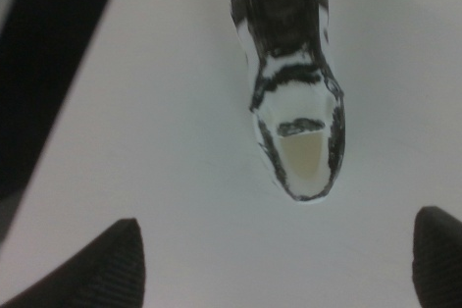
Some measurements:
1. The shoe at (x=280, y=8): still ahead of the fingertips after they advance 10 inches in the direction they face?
no
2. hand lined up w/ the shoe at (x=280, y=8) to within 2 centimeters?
no
